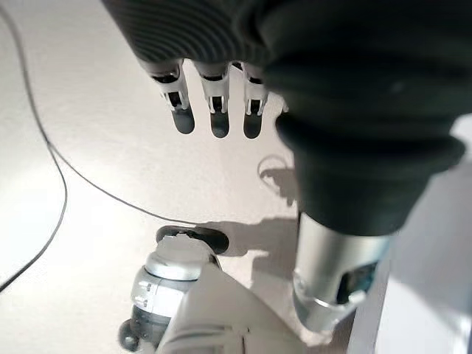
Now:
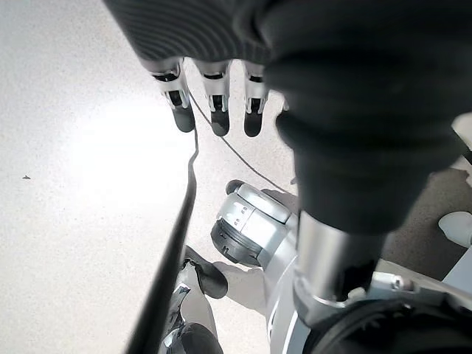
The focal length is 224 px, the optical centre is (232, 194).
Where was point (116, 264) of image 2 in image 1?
out of view
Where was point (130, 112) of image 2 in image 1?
[12, 200]
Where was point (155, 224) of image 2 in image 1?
[84, 314]
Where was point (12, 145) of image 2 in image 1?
out of view
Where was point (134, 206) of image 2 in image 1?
[51, 304]
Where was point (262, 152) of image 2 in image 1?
[180, 191]
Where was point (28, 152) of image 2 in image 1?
out of view
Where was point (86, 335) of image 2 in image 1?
out of view
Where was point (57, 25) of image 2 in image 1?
out of view
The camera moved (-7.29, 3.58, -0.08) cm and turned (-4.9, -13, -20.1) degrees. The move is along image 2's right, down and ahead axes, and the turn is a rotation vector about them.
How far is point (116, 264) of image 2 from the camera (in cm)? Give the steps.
Match in image 1: out of view, so can't triangulate
Estimated depth ≈ 63.9 cm
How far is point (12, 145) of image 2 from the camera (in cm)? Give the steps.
Match in image 1: out of view, so can't triangulate
Estimated depth ≈ 64.6 cm
